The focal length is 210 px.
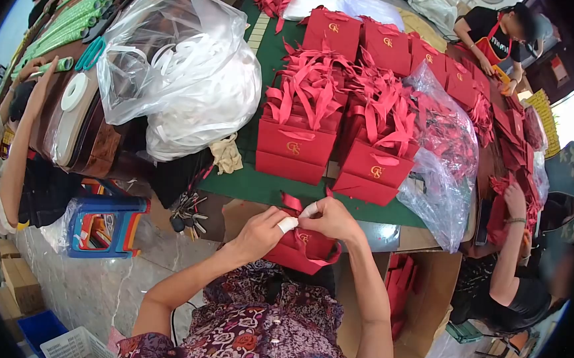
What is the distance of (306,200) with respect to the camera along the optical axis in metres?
0.457

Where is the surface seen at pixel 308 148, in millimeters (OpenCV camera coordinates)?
(40, -57, 383)

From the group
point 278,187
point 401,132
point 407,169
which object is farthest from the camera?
point 278,187

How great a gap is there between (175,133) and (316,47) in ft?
1.283

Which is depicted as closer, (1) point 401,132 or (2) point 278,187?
(1) point 401,132

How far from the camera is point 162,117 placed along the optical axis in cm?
30.1

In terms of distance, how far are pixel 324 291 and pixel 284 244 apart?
20.4cm

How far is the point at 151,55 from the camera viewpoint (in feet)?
0.938

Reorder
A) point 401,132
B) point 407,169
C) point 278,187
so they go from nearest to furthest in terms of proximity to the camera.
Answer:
point 401,132, point 407,169, point 278,187

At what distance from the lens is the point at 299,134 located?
0.356 meters

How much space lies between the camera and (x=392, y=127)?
36.5 cm

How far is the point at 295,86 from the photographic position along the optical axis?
356 mm

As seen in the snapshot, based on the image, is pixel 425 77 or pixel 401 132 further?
pixel 425 77

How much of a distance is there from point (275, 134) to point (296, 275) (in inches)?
15.02

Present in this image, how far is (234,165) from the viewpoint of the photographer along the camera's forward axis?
1.440 ft

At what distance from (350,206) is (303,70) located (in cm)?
31.3

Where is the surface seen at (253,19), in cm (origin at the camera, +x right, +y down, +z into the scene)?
(-10.7, -52.1, 51.0)

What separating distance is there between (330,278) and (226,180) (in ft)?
1.281

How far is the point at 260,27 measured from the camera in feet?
1.677

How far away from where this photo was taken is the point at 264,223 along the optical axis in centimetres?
32.7

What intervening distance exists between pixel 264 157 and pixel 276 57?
12.51 inches

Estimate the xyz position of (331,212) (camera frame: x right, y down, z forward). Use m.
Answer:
(0.078, 0.059, 0.353)
